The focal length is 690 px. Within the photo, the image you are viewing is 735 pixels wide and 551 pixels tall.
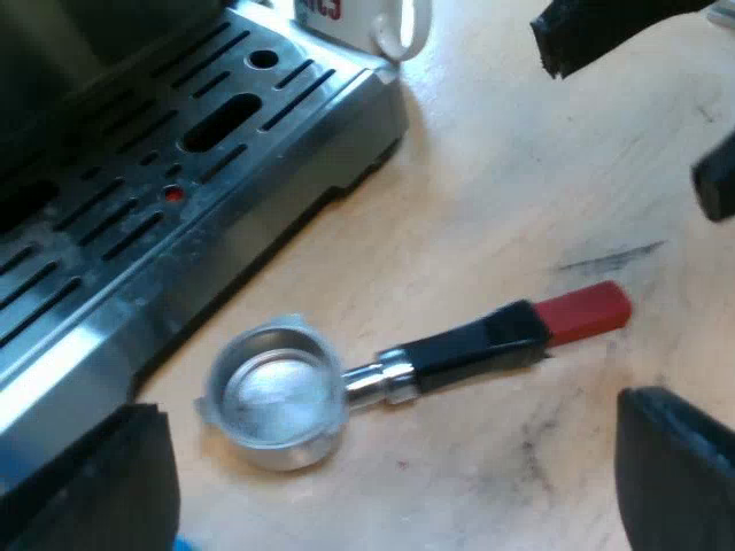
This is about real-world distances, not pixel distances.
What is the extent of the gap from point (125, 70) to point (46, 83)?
47mm

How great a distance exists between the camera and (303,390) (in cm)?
31.2

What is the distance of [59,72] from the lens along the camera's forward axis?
365mm

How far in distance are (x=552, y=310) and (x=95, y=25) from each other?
280 mm

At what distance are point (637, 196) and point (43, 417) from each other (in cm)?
34.4

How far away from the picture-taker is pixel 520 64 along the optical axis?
0.51 meters

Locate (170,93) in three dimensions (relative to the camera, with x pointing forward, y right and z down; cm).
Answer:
(38.4, -11.3, -10.9)

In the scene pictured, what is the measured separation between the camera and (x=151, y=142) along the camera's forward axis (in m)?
0.36

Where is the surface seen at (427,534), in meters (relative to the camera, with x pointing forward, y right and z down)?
(0.298, 0.022, 0.103)

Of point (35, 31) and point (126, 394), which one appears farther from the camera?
point (35, 31)

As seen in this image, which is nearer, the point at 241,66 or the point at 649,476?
the point at 649,476

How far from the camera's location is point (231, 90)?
1.269 feet

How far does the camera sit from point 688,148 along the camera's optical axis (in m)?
0.46

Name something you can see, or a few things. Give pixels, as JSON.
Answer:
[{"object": "mug", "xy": [346, 17]}]

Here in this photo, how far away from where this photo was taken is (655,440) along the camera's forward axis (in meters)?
0.10

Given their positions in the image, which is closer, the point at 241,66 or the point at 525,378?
the point at 525,378

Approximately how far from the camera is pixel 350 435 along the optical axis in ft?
1.06

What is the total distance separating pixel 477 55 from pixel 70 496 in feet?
1.58
